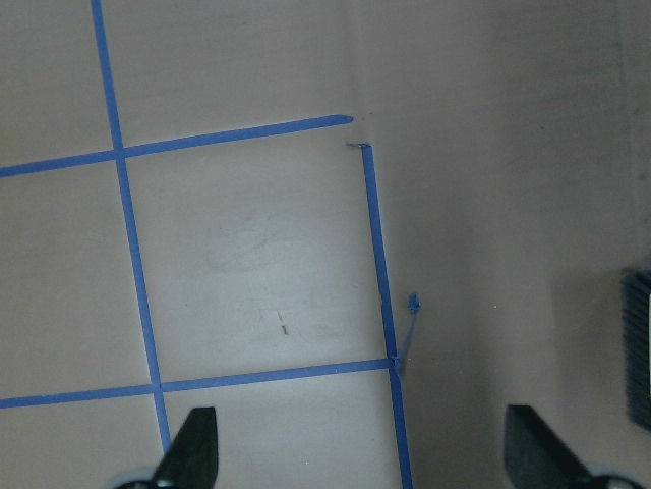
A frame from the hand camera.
the surface at (205, 131) camera depth: 45.7 centimetres.
the surface at (217, 196) distance from the surface at (455, 126): 23.6 centimetres.
3D distance between the surface at (188, 130) and the surface at (364, 259): 21.1 centimetres.
the surface at (455, 126) depth from viewpoint: 43.9 centimetres.
the surface at (217, 196) depth estimate: 46.1 centimetres.
the surface at (97, 349) distance to camera: 48.2 centimetres.
camera depth of the surface at (463, 159): 44.1 centimetres.
